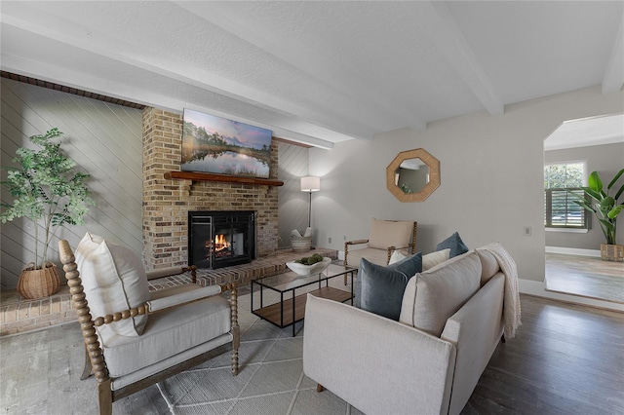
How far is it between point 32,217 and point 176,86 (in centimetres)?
196

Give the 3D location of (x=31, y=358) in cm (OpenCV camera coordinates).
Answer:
(-211, 114, 194)

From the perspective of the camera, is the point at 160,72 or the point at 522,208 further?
the point at 522,208

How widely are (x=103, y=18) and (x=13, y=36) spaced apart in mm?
890

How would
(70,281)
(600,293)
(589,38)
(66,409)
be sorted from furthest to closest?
(600,293)
(589,38)
(66,409)
(70,281)

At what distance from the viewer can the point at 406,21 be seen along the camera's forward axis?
1.91m

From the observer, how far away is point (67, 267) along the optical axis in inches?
45.7

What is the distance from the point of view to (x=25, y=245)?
9.29 feet

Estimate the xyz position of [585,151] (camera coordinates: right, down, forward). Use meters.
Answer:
(5.86, -1.20, 5.52)

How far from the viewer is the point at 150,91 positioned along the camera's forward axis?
3059 mm

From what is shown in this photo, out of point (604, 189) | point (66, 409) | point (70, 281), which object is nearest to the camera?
point (70, 281)

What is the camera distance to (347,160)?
208 inches

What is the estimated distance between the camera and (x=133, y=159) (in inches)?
140

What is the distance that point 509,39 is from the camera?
2.14 metres

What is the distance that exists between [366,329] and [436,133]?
12.4ft

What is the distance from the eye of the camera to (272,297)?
3.14 metres

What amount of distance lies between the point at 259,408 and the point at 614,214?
6943 mm

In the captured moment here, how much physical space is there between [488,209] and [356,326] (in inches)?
131

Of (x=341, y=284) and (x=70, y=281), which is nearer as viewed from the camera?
(x=70, y=281)

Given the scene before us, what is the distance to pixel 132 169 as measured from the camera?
3543 millimetres

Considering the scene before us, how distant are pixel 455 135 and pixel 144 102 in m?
4.31

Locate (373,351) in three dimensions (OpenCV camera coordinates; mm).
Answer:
(301, 700, 1252)

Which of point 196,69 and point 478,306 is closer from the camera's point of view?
point 478,306
